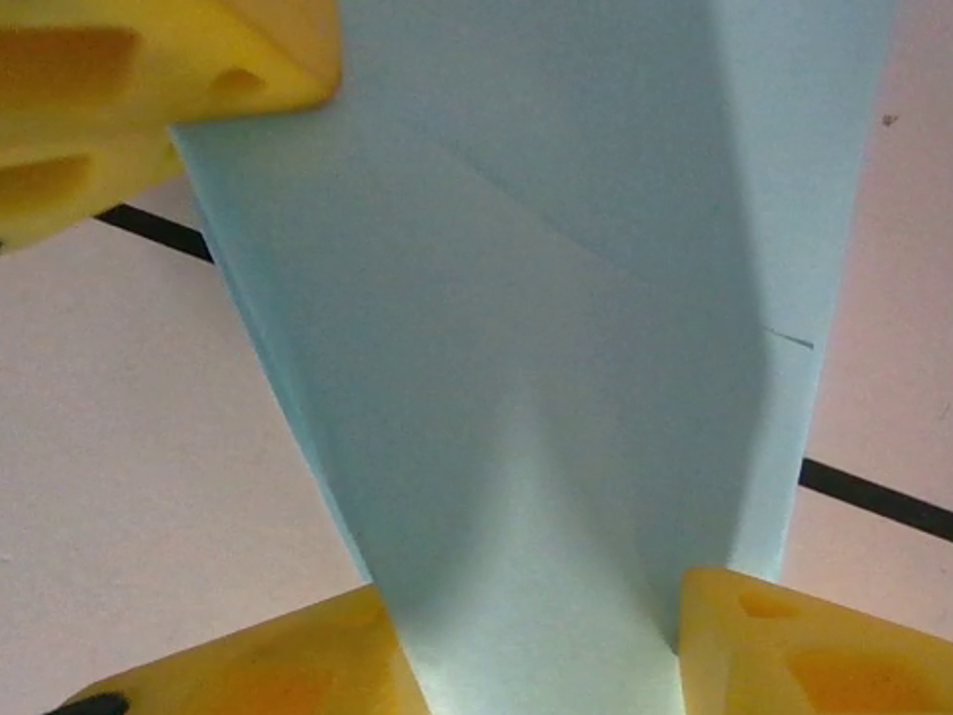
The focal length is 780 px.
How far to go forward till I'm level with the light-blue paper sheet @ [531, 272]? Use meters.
~0.031 metres

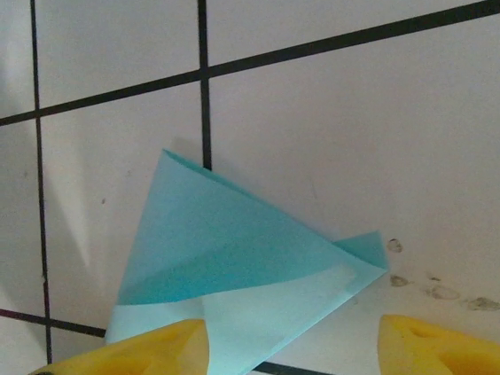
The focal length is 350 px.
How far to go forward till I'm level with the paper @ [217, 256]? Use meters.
~0.032 metres

